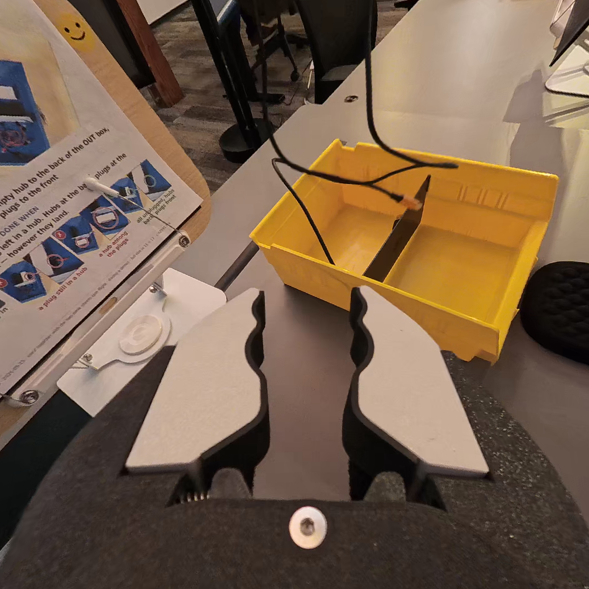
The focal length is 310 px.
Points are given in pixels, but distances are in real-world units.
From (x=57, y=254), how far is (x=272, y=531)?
31.7 centimetres

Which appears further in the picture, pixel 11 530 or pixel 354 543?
pixel 11 530

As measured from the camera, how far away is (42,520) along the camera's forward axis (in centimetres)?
5.3

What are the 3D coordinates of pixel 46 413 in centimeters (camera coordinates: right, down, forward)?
(-32.5, 15.8, 41.9)

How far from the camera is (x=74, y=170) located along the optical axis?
286 mm

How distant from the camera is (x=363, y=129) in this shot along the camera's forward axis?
0.647 metres

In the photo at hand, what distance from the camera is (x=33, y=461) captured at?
1.258 ft

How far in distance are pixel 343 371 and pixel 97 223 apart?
0.292 meters

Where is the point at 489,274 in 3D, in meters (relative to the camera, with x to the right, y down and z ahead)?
(0.253, -0.026, 0.386)

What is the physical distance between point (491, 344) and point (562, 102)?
647mm

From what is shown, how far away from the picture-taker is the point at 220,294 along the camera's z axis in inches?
18.43

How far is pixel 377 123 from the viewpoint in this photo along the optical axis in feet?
2.124

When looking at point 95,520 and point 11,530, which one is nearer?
point 95,520

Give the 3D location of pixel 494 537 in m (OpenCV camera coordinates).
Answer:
(0.034, 0.041, 0.048)

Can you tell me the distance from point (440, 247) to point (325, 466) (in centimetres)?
32.3

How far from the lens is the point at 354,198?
50.7cm

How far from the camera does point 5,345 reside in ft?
0.862

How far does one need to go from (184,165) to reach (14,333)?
22.1 cm

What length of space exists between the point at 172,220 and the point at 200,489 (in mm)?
317

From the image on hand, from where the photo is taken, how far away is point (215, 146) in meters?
2.213
